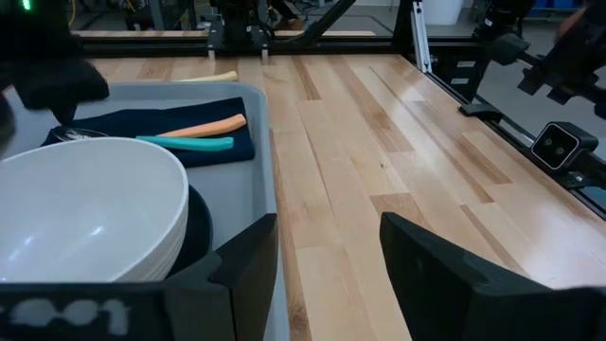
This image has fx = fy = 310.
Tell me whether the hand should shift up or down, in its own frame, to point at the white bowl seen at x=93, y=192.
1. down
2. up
1.
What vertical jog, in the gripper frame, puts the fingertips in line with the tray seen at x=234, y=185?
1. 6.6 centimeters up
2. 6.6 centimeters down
2.
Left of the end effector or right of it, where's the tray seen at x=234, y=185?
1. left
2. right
1.
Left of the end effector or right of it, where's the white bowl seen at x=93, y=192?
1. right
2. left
2.
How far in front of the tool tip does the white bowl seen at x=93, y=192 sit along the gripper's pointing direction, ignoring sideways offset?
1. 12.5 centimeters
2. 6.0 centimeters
1.
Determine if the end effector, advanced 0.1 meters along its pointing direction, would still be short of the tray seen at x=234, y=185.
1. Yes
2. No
1.
